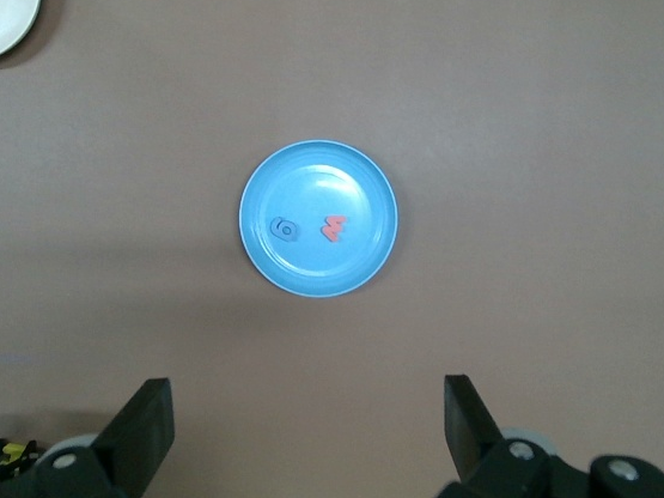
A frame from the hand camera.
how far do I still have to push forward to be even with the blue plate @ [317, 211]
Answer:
43.4 centimeters
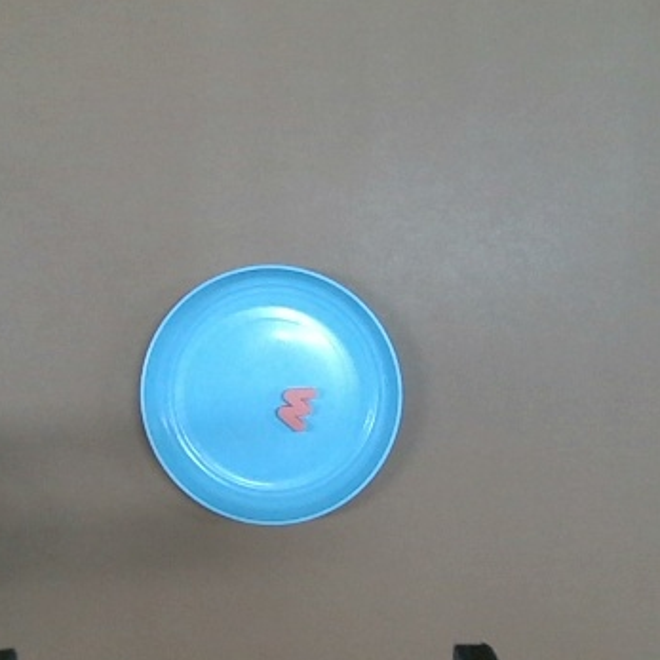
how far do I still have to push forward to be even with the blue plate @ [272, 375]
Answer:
41.1 centimeters
